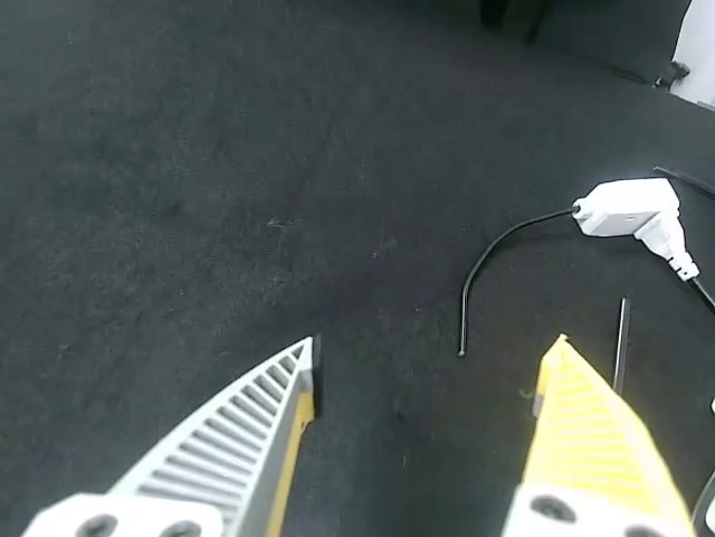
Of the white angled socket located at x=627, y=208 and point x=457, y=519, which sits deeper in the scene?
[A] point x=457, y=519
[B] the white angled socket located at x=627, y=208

B

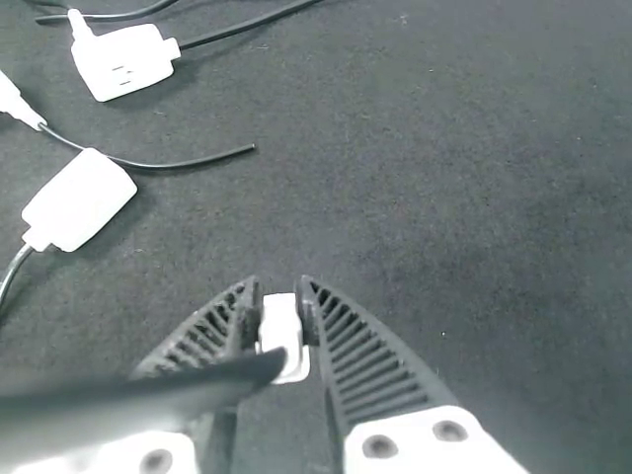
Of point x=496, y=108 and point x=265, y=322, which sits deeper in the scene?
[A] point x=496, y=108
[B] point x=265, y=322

A

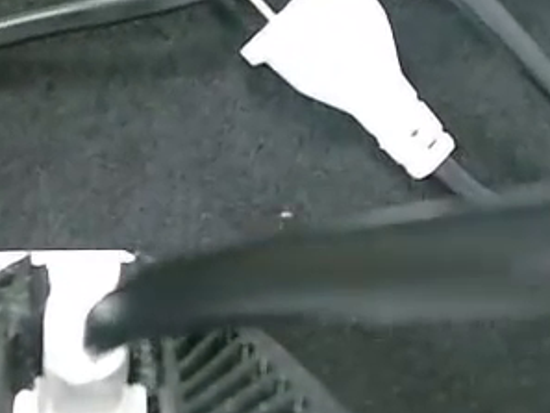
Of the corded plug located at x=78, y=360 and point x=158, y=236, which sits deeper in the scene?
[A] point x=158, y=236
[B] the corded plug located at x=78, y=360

A

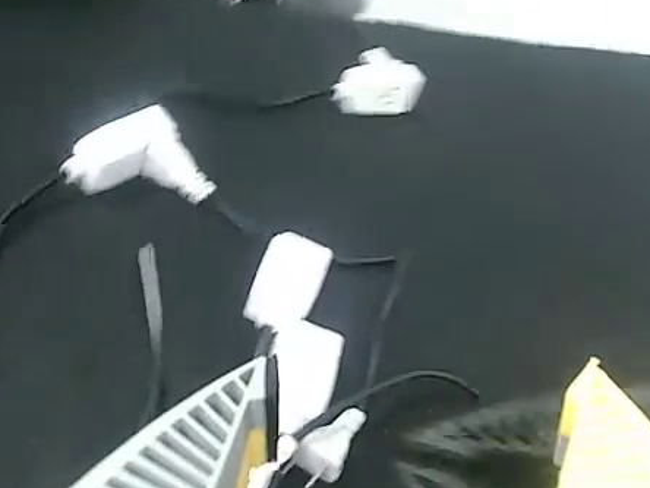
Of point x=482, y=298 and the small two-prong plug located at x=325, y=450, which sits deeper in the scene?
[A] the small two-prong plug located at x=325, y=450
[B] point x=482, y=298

B

